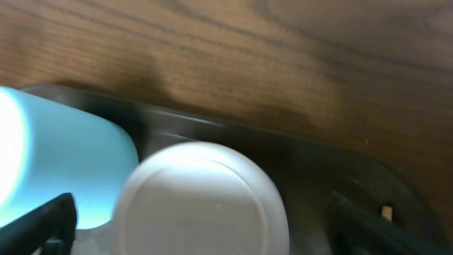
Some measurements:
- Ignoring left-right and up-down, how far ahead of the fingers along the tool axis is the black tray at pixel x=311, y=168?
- 5.8 cm
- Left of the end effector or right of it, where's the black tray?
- right
